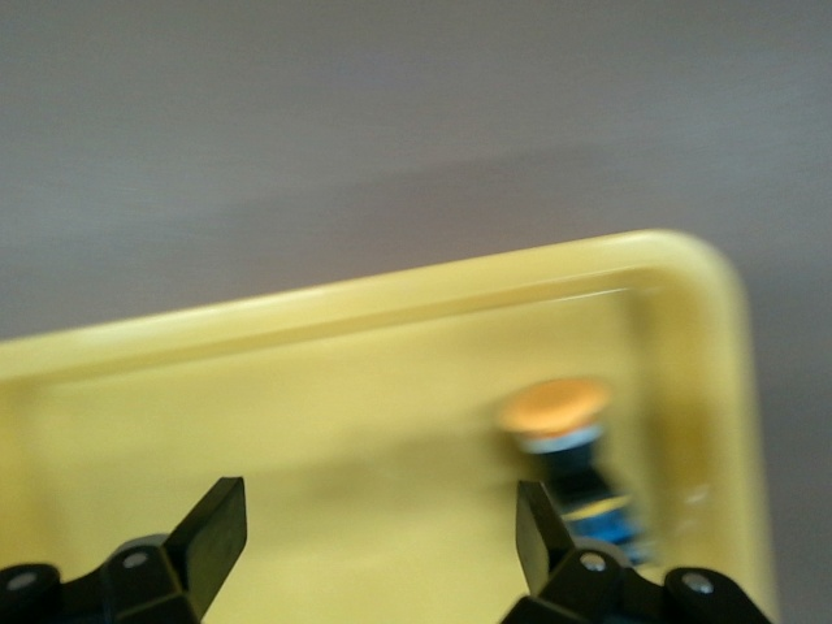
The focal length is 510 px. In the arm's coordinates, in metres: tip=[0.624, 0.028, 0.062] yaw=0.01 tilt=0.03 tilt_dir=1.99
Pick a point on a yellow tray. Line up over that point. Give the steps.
Yellow tray: pixel (351, 397)
Spot straight below the gripper: (395, 434)
Error right in the image: about -0.019 m
Error up in the image: about 0.018 m
Image right, in the arm's axes = (cos(yaw), sin(yaw)) = (cos(0.01), sin(0.01)) = (1.000, 0.010)
Image up, in the arm's axes = (-sin(yaw), cos(yaw)) = (-0.010, 1.000)
Move = error right * image right + error up * image up = -0.019 * (1.000, 0.010) + 0.018 * (-0.010, 1.000) = (-0.019, 0.018) m
New position = tip + move = (0.624, 0.028) + (-0.019, 0.018) = (0.605, 0.046) m
Length of the move = sqrt((-0.019)^2 + 0.018^2) = 0.026 m
Lined up already (within 0.02 m)? 0.026 >= 0.02, so no
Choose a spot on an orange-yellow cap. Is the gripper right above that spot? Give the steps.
Orange-yellow cap: pixel (555, 408)
Spot straight below the gripper: (395, 434)
Error right in the image: about 0.066 m
Error up in the image: about 0.018 m
Image right, in the arm's axes = (cos(yaw), sin(yaw)) = (cos(0.01), sin(0.01)) = (1.000, 0.010)
Image up, in the arm's axes = (-sin(yaw), cos(yaw)) = (-0.010, 1.000)
Move = error right * image right + error up * image up = 0.066 * (1.000, 0.010) + 0.018 * (-0.010, 1.000) = (0.066, 0.019) m
New position = tip + move = (0.624, 0.028) + (0.066, 0.019) = (0.690, 0.047) m
Length of the move = sqrt(0.066^2 + 0.019^2) = 0.069 m
Lined up (within 0.02 m)? 0.069 >= 0.02, so no
